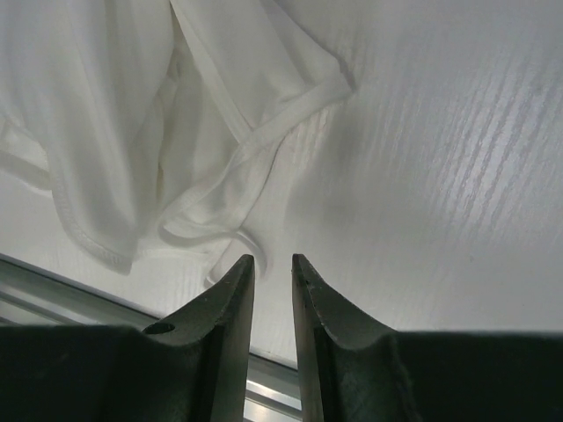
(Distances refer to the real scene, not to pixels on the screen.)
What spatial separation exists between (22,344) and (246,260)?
10.2 centimetres

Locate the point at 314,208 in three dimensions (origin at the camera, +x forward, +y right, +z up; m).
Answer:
(0.177, 0.017, 0.003)

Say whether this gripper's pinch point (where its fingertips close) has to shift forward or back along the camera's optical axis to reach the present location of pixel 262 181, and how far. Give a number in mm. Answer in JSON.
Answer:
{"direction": "forward", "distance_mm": 30}

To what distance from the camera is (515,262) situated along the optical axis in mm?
159

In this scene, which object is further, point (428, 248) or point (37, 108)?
point (428, 248)

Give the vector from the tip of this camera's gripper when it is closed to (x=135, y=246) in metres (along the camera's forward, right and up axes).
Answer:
(0.001, -0.060, 0.006)

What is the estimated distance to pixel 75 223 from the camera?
134mm

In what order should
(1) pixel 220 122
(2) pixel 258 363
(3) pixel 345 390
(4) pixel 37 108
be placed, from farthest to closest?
(2) pixel 258 363
(1) pixel 220 122
(4) pixel 37 108
(3) pixel 345 390

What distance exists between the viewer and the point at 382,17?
5.43 inches

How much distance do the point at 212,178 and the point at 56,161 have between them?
7.4 cm

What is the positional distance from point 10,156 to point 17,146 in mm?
12

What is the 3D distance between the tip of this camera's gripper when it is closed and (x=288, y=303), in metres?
0.066

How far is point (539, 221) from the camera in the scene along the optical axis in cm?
14.9

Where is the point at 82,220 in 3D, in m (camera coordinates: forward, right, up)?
(0.133, -0.077, -0.002)

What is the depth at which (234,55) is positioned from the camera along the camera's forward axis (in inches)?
5.36

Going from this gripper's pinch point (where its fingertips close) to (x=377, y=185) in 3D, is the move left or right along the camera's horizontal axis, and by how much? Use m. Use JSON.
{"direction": "right", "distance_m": 0.050}

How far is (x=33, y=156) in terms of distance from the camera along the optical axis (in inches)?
8.59

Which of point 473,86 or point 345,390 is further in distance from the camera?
point 473,86

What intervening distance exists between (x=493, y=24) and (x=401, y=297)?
129 mm

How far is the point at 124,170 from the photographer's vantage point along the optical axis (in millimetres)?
136

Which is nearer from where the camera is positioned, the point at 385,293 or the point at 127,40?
the point at 127,40

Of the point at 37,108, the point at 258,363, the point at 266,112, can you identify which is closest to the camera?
the point at 37,108

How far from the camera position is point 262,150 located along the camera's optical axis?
6.68 inches

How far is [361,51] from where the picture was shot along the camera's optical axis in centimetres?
14.5

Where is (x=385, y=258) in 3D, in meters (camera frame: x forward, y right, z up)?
(0.176, 0.053, -0.023)

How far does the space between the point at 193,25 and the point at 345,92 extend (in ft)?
0.218

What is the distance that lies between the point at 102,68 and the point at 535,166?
6.83 inches
